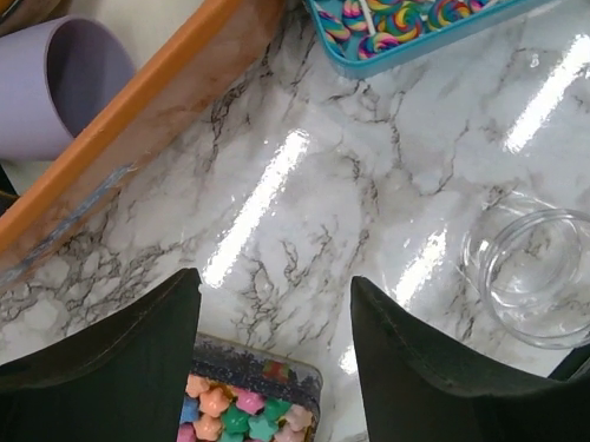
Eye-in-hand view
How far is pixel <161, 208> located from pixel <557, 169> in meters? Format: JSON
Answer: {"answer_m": 0.282}
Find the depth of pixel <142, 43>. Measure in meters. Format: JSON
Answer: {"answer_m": 0.291}
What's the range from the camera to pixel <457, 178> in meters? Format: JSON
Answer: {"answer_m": 0.320}
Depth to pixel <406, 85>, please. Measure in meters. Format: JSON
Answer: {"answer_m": 0.313}
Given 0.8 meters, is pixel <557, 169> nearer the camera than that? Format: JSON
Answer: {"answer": true}
